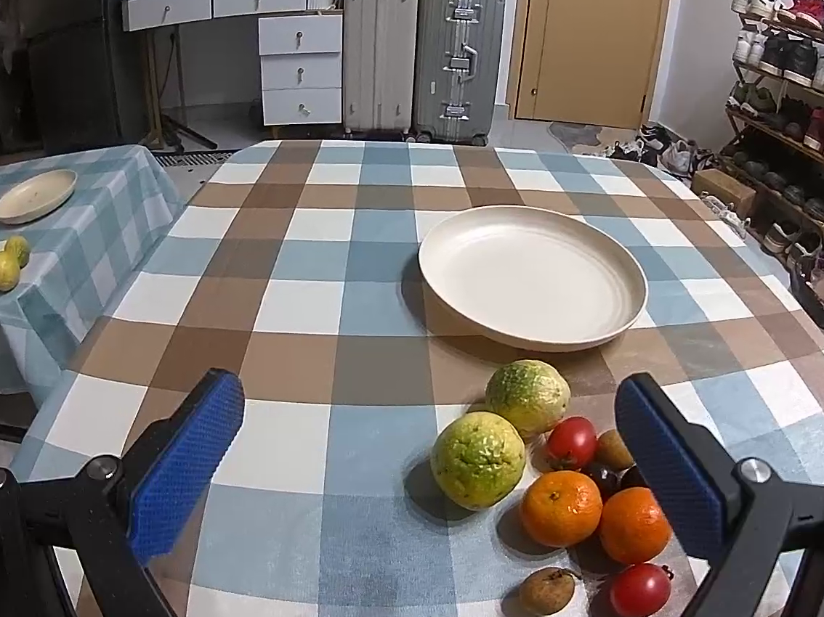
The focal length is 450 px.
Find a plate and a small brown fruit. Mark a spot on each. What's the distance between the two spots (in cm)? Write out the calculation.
Plate: at (543, 282), depth ≈ 44.9 cm
Small brown fruit: at (547, 589), depth ≈ 17.6 cm
Difference across the image ≈ 15.2 cm
Depth difference = 44.9 − 17.6 = 27.3 cm
Straight-line distance = √(difference across the image² + depth difference²) = √(15.2² + 27.3²) = 31.2 cm
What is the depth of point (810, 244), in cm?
145.6
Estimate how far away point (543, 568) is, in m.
0.195
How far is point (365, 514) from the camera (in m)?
0.237
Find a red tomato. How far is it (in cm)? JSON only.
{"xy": [571, 446], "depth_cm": 26.0}
